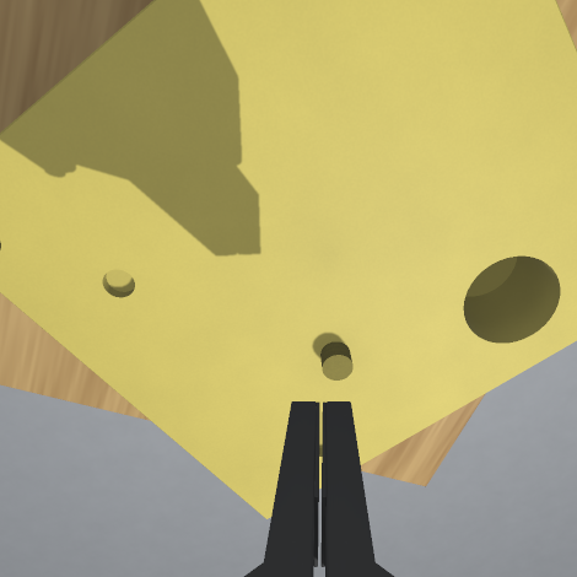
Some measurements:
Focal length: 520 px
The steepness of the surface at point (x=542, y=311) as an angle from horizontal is 90°.
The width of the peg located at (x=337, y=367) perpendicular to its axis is 1 cm.
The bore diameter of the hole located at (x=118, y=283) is 1 cm.
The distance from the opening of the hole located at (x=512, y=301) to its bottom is 4 cm.
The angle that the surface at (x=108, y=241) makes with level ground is 0°.
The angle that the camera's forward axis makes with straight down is 26°.
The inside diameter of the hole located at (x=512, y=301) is 3 cm.
